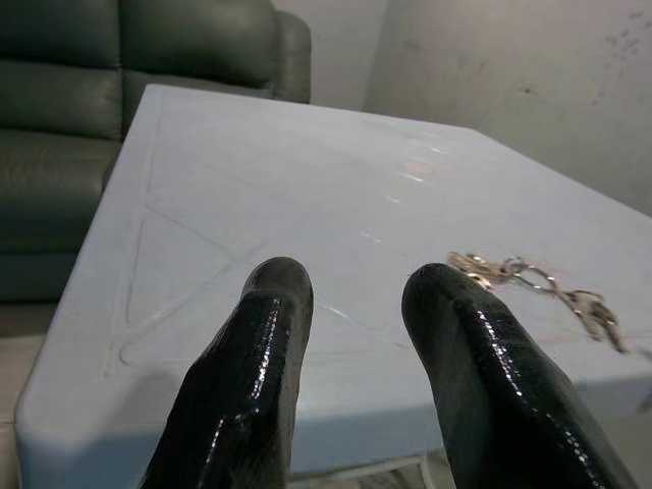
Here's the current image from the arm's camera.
Give a pixel on any keys, and its distance along the optical axis in m.
(529,285), 0.347 m
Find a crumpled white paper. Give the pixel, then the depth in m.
Crumpled white paper not found.
